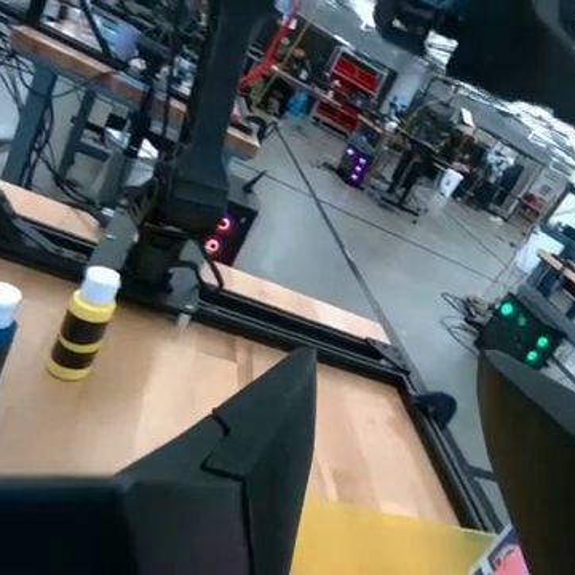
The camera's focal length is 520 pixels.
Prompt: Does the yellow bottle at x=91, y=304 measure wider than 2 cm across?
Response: Yes

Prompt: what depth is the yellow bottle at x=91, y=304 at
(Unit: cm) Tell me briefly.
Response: Measured from the camera, the yellow bottle at x=91, y=304 is 41.7 cm away.

